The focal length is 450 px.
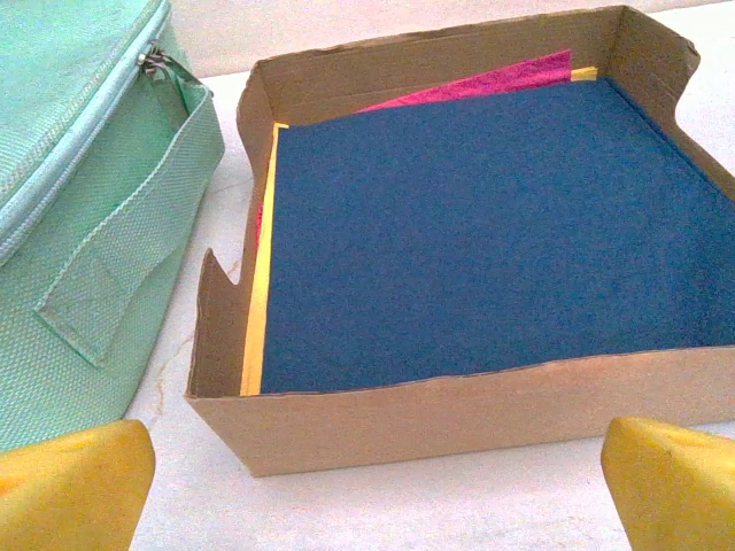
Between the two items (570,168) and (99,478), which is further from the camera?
(570,168)

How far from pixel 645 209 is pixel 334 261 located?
13.9cm

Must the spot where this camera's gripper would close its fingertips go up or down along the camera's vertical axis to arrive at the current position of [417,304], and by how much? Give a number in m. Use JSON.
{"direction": "up", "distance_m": 0.023}

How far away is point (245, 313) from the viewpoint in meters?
0.180

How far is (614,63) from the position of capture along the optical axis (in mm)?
257

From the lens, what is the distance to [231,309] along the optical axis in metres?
0.164

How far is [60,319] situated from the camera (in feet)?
0.468

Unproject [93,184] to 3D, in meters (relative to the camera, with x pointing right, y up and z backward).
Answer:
(-0.099, 0.033, -0.161)

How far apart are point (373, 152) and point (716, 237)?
0.530ft

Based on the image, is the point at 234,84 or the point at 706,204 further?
the point at 234,84

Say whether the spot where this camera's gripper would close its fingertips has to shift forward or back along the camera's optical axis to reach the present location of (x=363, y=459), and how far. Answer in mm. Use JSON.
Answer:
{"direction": "forward", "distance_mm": 54}

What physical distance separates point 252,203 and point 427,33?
13.7 centimetres

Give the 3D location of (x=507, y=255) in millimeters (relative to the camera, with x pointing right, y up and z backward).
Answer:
(59, 8, -192)

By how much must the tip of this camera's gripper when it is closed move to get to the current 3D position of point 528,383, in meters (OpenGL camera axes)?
(0.039, 0.007, -0.020)

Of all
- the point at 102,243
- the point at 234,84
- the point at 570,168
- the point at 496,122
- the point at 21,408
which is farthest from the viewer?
the point at 234,84

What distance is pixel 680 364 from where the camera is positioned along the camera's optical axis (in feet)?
0.367

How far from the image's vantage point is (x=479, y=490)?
146 mm

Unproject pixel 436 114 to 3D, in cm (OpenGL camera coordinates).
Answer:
(4.0, 9.3, -26.2)

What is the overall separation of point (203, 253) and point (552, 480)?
187 millimetres

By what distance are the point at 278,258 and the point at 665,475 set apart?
163mm

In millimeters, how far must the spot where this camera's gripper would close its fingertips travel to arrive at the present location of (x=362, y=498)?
67

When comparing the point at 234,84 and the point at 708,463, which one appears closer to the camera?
the point at 708,463

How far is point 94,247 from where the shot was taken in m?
0.156

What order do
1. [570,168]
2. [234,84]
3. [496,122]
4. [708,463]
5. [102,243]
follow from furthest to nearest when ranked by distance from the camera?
[234,84], [496,122], [570,168], [102,243], [708,463]

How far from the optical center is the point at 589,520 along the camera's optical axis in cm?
13.6

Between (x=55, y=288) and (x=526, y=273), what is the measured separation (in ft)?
0.554

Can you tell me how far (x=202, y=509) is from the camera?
0.152 m
